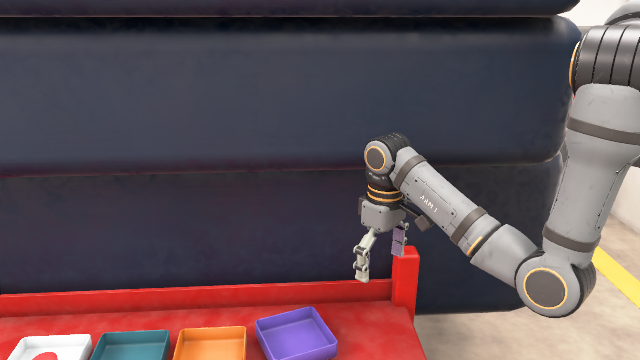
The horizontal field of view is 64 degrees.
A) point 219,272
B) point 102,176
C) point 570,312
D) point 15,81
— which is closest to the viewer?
point 570,312

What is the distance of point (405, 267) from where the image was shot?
1.11m

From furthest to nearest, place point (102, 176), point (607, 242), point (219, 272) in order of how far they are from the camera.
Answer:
1. point (607, 242)
2. point (219, 272)
3. point (102, 176)

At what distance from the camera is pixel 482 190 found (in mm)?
1142

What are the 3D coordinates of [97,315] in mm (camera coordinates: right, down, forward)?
(-480, 292, 1110)

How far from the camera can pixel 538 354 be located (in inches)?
86.93

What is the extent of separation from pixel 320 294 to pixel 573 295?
0.59 m

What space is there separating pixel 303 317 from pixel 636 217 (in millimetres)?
2954

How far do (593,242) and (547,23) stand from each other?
45.5 cm

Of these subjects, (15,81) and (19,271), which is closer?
(15,81)

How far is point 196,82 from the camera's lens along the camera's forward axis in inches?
35.51

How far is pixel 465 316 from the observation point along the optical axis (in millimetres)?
2446

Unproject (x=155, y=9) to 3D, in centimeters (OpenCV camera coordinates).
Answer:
(-26.2, -27.2, 82.1)

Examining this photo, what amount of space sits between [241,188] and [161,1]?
421 mm

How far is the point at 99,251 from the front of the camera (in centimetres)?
112.2

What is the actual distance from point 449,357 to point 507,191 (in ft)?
4.18

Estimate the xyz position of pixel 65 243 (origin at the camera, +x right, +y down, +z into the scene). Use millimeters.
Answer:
(-548, 137, 1108)

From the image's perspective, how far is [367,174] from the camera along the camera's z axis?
0.90 metres

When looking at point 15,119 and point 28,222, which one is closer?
point 15,119

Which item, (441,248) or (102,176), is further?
(441,248)

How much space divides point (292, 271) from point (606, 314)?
197.6cm

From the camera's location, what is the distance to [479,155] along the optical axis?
3.299 ft

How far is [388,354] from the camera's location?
100.4cm
